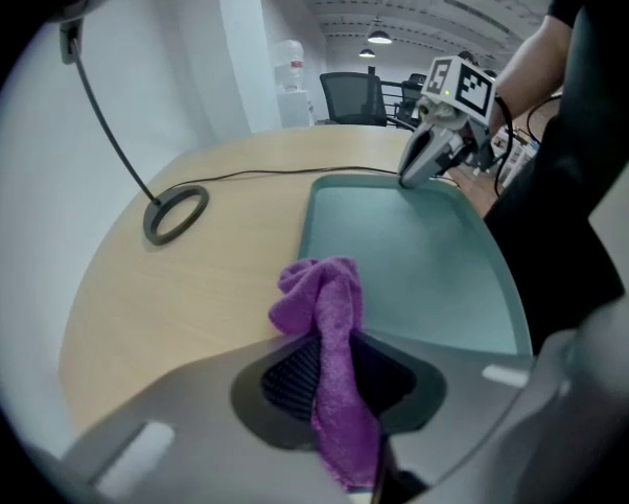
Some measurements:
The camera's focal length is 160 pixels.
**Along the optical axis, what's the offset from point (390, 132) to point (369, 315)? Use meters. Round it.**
-0.25 meters, approximately.

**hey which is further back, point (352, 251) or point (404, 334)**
Point (352, 251) sits farther back.

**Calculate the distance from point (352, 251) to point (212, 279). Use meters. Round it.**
Roughly 0.16 meters.

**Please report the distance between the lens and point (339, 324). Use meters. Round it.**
Estimated at 0.10 meters.

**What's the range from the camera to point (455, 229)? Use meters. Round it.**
About 0.16 meters.

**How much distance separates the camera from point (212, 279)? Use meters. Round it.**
That's 0.16 meters.

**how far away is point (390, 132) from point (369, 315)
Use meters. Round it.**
Just about 0.52 meters.

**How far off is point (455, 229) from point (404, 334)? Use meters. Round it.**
I'd say 0.16 meters.

